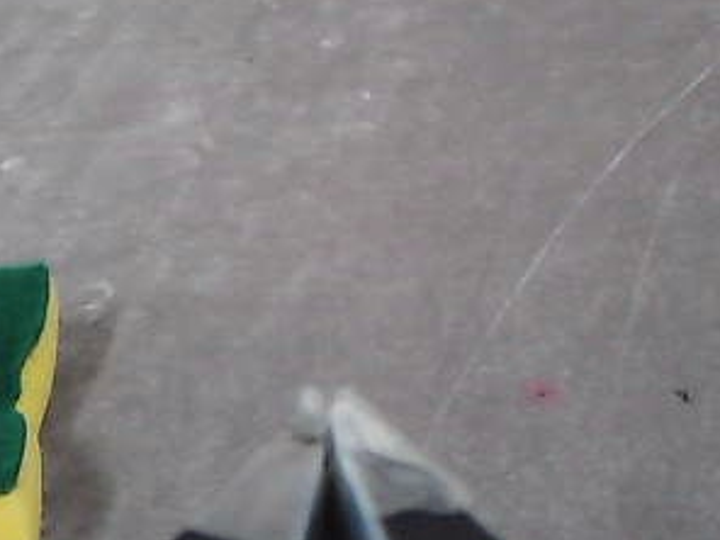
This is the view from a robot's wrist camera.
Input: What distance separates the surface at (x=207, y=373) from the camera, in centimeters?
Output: 34.0
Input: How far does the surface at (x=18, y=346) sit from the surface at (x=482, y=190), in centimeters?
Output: 17.3
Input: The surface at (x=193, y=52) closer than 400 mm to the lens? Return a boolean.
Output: false
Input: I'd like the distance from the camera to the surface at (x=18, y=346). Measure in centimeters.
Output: 31.8
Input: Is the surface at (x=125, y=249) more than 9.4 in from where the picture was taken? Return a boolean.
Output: true
